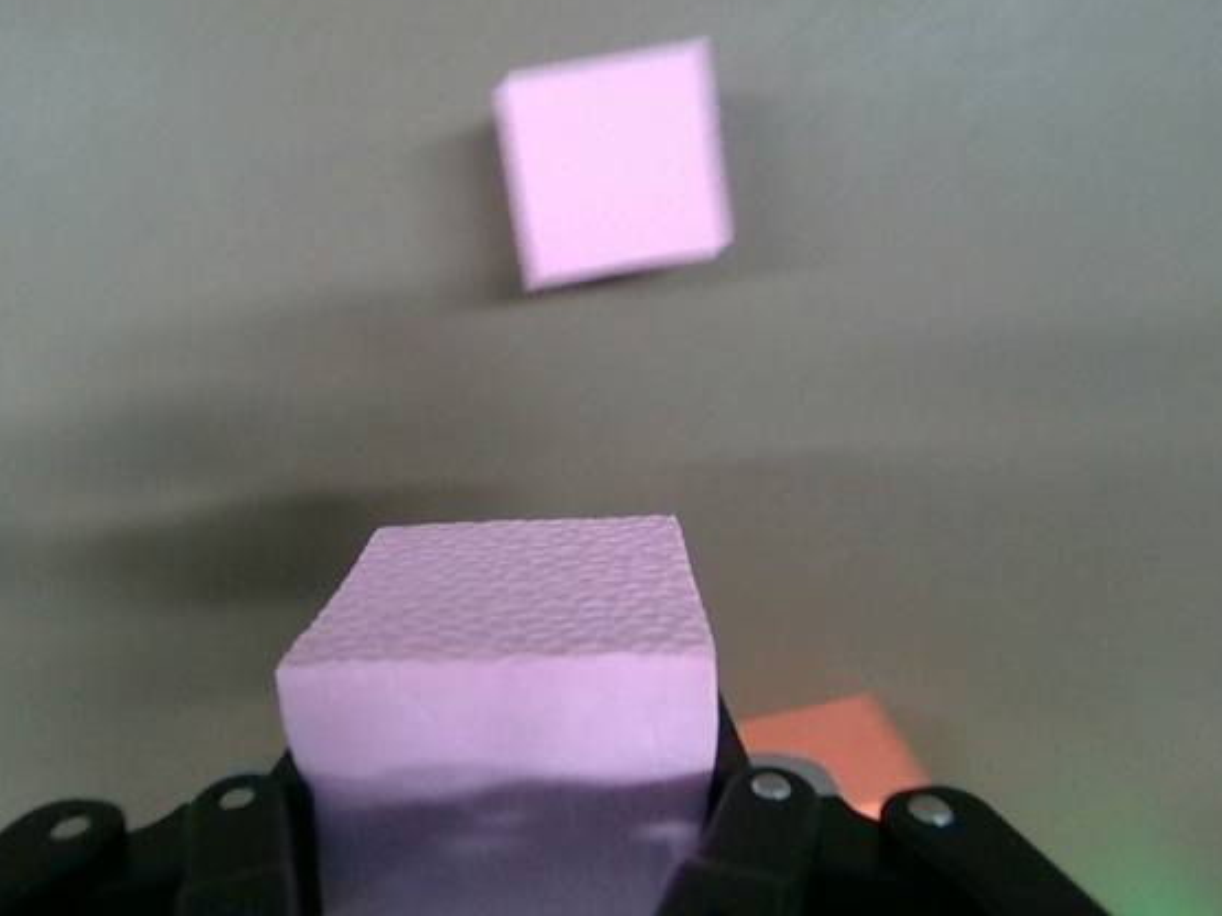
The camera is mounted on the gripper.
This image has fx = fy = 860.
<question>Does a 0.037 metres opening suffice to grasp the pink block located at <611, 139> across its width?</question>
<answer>No</answer>
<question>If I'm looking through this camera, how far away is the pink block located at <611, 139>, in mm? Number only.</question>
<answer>242</answer>
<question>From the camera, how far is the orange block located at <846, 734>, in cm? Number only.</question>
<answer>33.4</answer>
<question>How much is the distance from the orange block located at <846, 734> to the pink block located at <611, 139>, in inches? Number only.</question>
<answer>9.7</answer>
